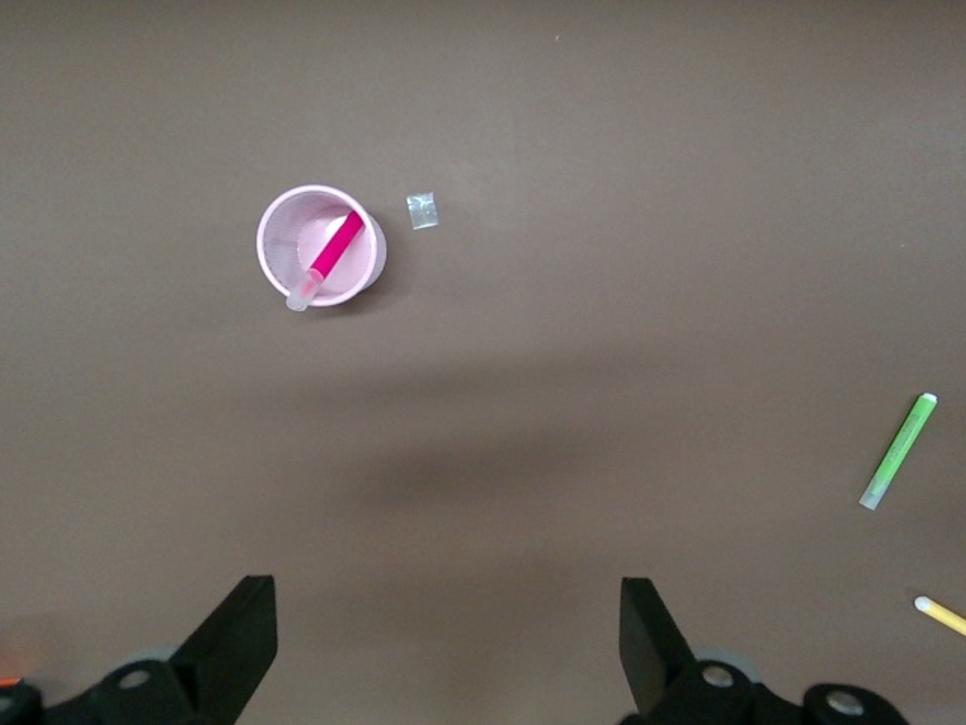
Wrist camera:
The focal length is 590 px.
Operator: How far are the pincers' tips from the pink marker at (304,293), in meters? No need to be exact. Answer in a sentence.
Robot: Measured at the fingertips, my distance to the pink marker at (304,293) is 0.34 meters.
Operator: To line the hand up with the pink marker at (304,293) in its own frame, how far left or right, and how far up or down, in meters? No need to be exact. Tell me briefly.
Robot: Shift 0.13 meters to the left and 0.09 meters up.
